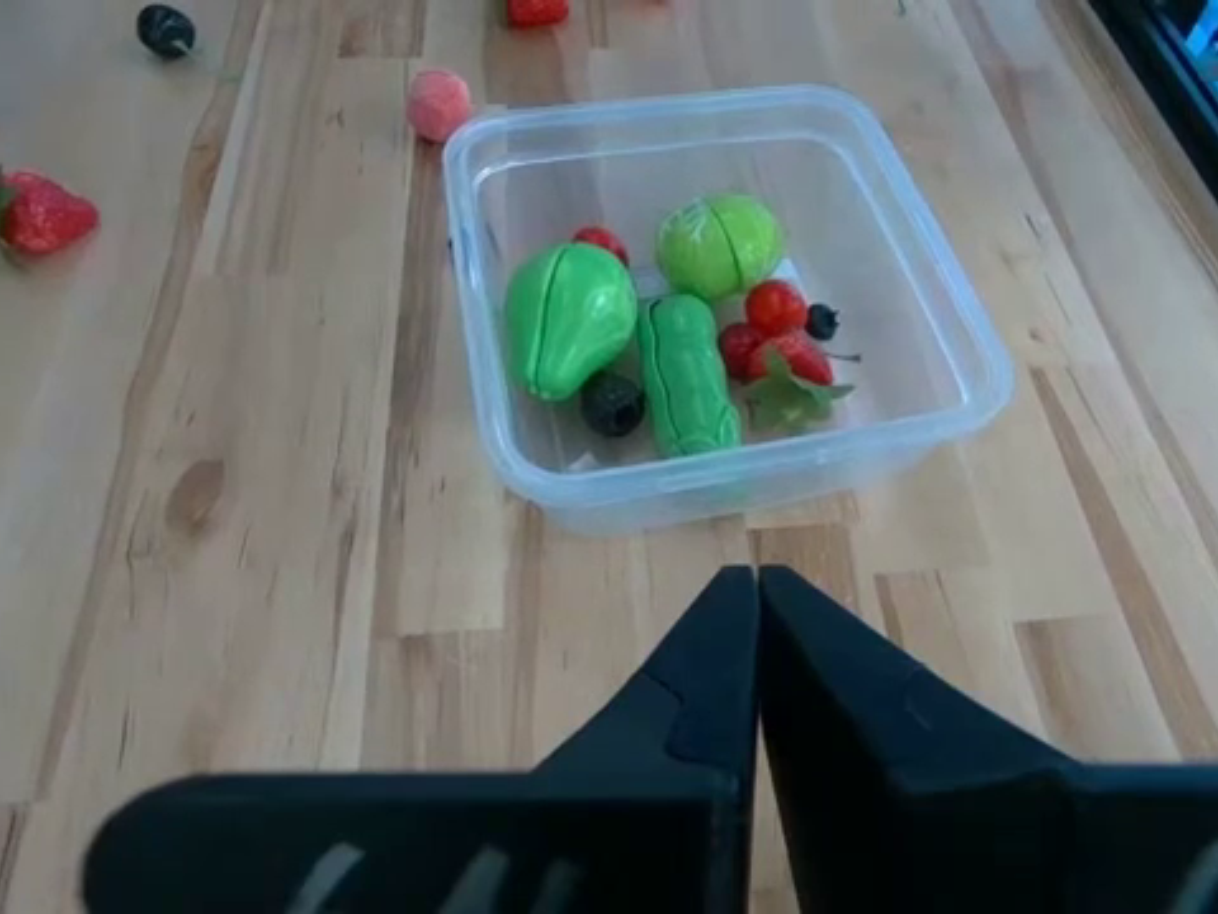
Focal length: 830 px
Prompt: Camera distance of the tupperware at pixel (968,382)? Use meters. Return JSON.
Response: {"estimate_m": 0.276}

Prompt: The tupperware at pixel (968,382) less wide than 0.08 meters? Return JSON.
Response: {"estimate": false}

